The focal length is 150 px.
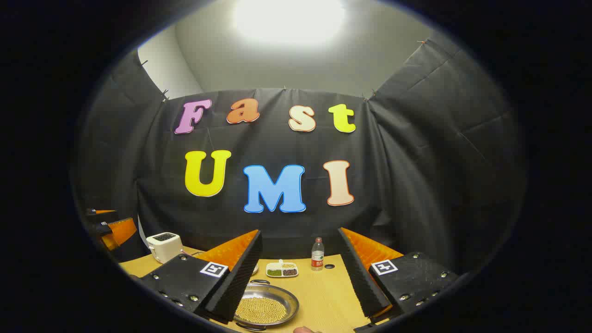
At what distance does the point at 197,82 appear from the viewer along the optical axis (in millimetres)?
1839

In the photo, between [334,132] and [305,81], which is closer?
[334,132]

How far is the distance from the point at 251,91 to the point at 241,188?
0.799 metres

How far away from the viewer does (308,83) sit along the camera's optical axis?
82.42 inches

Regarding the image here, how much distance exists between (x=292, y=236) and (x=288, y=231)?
0.042 metres

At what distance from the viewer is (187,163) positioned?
769 millimetres

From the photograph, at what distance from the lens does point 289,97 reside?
93.7 centimetres

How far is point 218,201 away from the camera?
2.520ft

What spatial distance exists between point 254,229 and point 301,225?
0.896 ft

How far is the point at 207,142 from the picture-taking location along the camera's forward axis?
81.9 cm

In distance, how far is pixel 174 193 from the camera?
0.713 m

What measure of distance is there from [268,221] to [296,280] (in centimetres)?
40.4

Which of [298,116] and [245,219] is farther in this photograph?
[298,116]

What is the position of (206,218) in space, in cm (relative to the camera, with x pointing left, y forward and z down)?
(55.5, 73.9, 33.8)

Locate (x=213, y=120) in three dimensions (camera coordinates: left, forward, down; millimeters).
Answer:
(575, 854, -386)

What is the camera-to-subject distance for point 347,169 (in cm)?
85.9

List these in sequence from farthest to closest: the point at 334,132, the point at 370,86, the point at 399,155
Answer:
the point at 370,86 > the point at 334,132 > the point at 399,155
